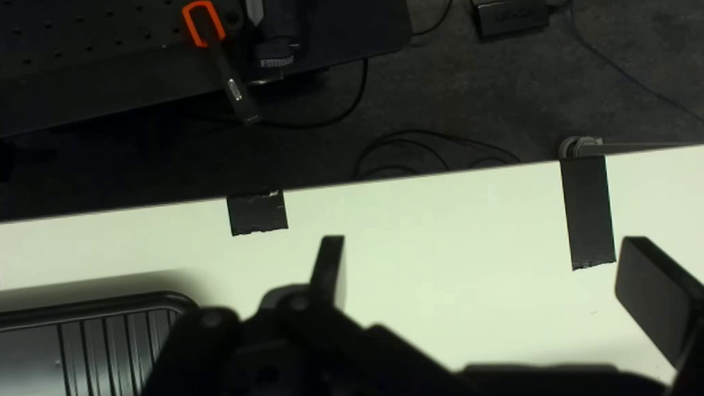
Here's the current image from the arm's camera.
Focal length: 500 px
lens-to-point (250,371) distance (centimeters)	11.4
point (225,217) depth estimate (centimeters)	44.9
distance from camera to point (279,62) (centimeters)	46.7
